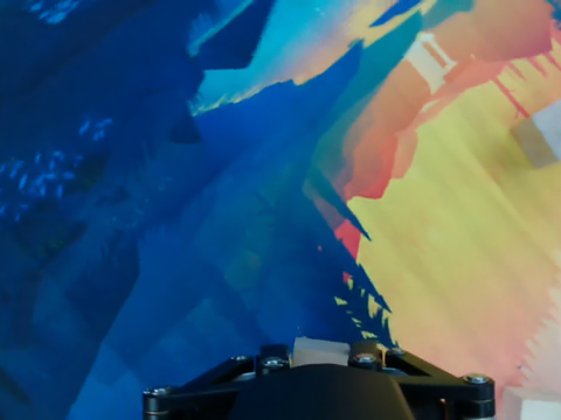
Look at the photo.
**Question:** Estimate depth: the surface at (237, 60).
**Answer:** 12.5 inches

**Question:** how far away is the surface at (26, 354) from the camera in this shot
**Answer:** 12.3 inches

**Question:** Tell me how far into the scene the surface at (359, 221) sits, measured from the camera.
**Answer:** 12.1 inches

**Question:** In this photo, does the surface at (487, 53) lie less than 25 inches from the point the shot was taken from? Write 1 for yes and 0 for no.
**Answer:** 1

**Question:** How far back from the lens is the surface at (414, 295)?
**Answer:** 11.9 inches

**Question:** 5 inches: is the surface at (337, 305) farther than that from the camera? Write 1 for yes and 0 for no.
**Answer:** 1

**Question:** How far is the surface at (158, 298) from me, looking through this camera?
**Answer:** 12.2 inches

